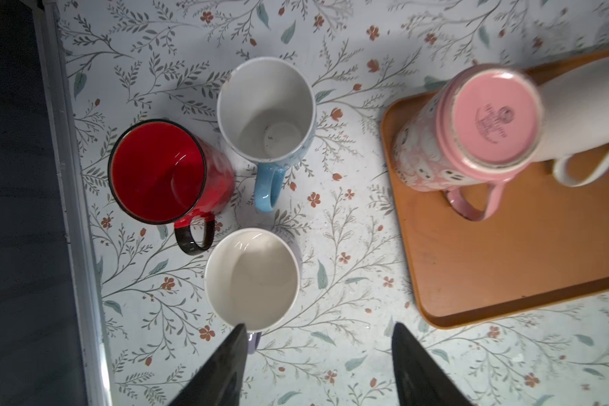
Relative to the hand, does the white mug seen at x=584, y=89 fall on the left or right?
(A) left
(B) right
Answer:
(B)
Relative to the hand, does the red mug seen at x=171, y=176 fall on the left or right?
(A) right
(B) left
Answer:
(B)
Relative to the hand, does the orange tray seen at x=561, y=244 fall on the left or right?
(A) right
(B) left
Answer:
(A)
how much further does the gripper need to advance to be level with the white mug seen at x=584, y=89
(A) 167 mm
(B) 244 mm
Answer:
(A)
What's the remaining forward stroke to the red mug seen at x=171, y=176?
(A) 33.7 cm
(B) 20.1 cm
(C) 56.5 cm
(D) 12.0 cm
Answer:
(B)
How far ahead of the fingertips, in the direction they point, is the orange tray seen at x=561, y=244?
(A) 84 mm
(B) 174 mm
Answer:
(B)
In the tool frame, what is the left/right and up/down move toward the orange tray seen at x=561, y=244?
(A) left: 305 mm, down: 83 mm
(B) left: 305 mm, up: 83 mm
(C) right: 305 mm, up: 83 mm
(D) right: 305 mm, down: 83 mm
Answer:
(D)
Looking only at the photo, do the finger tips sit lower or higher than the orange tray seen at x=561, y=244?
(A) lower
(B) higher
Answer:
(A)
